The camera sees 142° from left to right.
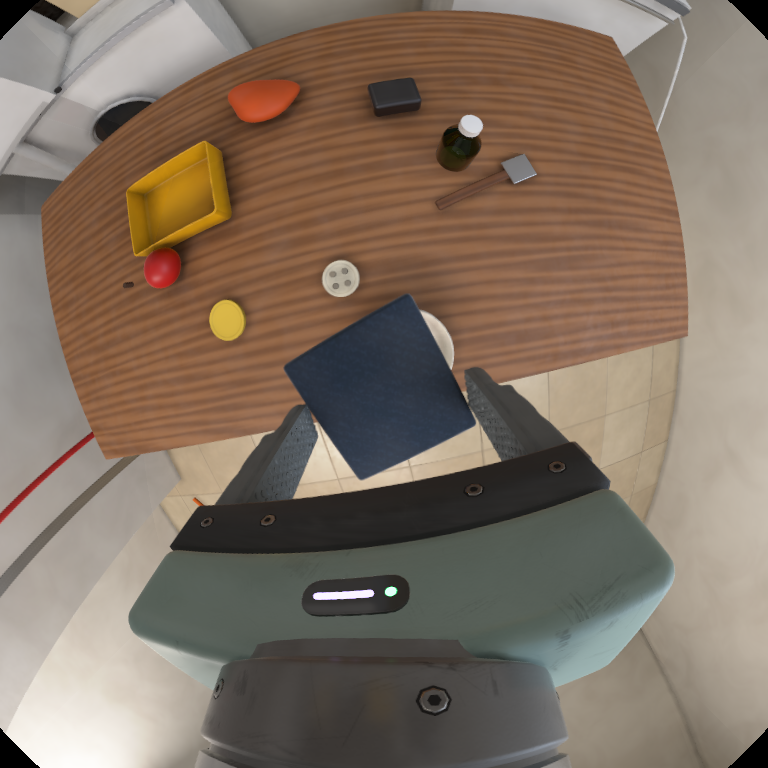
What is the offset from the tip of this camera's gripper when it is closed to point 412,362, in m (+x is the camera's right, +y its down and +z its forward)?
(0.013, -0.024, -0.014)

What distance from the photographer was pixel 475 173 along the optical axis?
42.2cm

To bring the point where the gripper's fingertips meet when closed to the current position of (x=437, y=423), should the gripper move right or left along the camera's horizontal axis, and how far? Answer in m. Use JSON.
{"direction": "right", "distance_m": 0.029}

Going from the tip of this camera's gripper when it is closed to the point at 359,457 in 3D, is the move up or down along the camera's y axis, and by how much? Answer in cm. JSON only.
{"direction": "down", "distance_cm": 3.3}

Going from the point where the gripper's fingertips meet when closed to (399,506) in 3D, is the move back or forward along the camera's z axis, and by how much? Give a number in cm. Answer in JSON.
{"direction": "back", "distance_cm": 11.9}

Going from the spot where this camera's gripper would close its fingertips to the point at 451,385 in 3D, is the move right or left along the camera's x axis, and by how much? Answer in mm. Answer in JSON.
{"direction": "right", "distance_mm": 36}

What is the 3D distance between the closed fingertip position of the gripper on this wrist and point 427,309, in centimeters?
35.1

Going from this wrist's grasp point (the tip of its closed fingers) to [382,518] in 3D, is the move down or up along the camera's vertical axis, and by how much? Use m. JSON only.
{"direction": "down", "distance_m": 0.017}

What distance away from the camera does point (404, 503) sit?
66mm

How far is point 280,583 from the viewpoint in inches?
1.91

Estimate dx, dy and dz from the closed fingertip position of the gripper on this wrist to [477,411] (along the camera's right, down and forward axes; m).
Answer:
(0.048, 0.002, -0.024)

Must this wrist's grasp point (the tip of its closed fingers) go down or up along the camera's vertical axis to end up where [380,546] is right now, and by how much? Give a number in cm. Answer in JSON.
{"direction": "down", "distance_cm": 2.0}

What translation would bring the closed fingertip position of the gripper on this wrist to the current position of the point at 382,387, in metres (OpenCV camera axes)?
(-0.003, -0.011, -0.009)

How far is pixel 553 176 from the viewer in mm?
412

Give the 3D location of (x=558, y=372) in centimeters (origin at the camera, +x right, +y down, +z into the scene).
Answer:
(85.5, -5.6, 135.9)

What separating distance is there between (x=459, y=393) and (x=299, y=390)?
93 mm

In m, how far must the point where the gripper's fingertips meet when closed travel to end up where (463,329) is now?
0.367

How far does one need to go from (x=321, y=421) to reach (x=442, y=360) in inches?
3.14

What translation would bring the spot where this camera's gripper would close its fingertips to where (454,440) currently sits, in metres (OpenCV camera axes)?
(0.343, 0.264, 1.295)

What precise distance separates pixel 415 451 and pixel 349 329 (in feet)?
0.275
